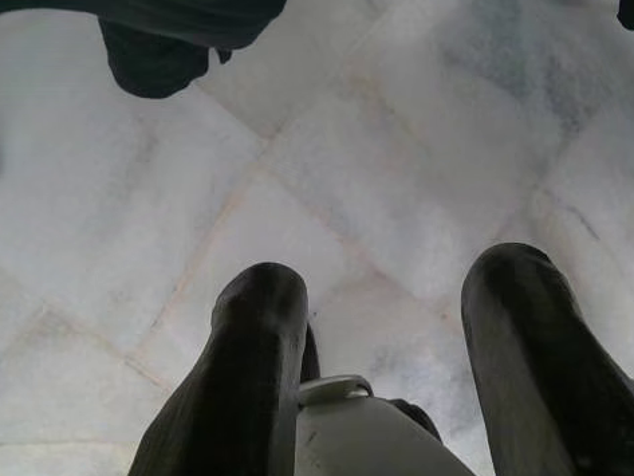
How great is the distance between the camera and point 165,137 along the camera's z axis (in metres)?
0.600

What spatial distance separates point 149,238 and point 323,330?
0.218 m

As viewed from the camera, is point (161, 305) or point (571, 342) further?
point (161, 305)

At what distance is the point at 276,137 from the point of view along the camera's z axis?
61.2 centimetres

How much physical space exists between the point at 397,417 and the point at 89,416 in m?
0.459

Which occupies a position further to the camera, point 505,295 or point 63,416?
point 63,416

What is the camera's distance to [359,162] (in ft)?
2.034

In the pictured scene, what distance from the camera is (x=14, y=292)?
581mm

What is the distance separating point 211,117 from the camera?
23.82 inches

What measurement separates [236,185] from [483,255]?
518mm

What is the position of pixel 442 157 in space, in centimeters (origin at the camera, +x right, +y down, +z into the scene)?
(14.8, -9.3, 63.0)

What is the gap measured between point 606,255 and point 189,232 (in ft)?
1.654

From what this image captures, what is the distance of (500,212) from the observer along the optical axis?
636 millimetres

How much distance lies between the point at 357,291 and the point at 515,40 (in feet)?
1.164

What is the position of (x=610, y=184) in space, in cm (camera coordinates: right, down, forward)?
(36.5, -6.7, 65.2)

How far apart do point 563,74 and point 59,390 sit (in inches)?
27.01

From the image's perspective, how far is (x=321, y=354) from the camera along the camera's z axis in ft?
1.996

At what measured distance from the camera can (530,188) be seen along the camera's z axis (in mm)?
640

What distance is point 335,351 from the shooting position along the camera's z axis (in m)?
0.610

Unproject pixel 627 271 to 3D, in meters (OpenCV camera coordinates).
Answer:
(0.392, 0.042, 0.654)

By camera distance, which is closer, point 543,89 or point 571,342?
point 571,342
